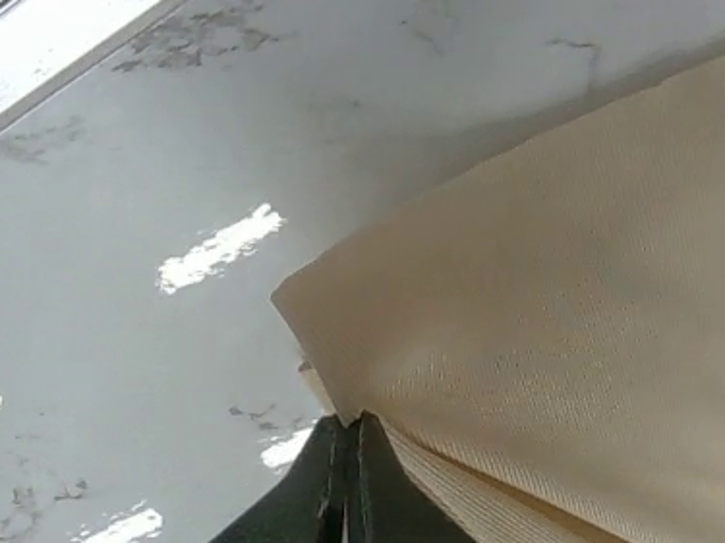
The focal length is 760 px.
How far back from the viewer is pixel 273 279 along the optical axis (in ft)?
0.60

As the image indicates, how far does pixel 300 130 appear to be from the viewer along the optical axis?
163 millimetres

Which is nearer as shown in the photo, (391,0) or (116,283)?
(391,0)

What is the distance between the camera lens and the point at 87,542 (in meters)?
0.22

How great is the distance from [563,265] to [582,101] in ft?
0.12

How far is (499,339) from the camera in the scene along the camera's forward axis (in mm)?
182

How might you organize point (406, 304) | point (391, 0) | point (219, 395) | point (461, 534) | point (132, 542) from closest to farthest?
point (461, 534)
point (391, 0)
point (406, 304)
point (219, 395)
point (132, 542)

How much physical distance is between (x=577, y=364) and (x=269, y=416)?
0.08m

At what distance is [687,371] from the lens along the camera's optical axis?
0.20 m

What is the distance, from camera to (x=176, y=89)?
0.15 m

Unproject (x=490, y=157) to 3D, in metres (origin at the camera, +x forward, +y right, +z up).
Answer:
(0.172, 0.028, 0.025)

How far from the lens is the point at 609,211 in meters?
0.18

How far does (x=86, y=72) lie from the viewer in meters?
0.15

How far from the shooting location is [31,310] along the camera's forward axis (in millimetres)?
177

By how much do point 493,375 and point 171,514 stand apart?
0.11 m

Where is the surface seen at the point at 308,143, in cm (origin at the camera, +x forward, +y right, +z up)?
(16.5, -1.2, 2.7)

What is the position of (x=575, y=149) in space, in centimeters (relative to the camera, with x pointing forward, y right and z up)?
(17.0, 4.7, 2.7)

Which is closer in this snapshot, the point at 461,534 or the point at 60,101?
the point at 461,534

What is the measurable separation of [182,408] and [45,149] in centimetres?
7.7

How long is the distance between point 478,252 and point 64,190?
0.302ft

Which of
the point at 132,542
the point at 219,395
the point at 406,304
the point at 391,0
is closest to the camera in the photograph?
the point at 391,0

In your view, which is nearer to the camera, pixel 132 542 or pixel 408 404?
pixel 408 404

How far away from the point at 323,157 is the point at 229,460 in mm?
96
